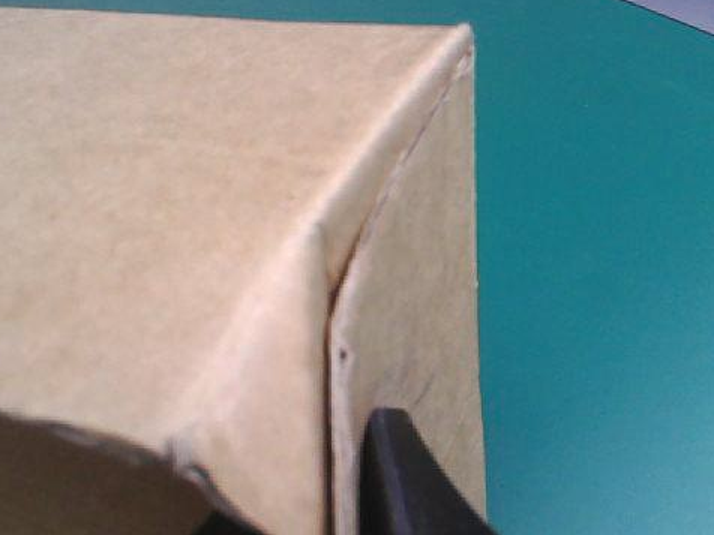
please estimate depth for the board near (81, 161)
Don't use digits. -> Twelve centimetres
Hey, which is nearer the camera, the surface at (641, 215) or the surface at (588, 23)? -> The surface at (641, 215)
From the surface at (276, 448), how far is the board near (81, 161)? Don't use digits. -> Six centimetres
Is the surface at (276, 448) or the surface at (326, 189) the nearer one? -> The surface at (276, 448)
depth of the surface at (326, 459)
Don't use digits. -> Nine centimetres
